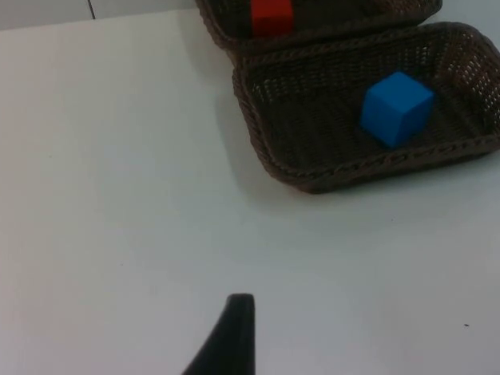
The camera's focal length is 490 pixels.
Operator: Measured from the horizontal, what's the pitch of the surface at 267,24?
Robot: 87 degrees
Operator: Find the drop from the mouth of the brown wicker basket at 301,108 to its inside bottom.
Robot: 51 mm
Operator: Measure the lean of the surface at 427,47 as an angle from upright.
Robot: 16 degrees
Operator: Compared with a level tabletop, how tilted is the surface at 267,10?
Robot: 4 degrees
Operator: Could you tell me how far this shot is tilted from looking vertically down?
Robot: 40 degrees
